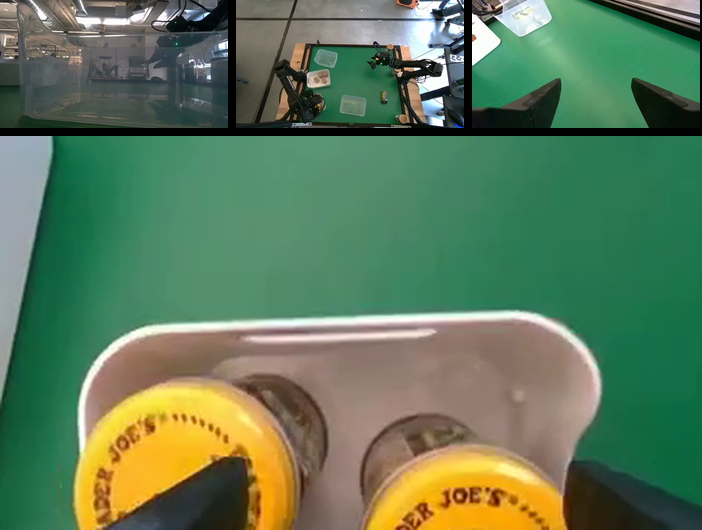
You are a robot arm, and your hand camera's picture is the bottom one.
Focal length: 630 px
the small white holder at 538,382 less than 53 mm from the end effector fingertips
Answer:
no
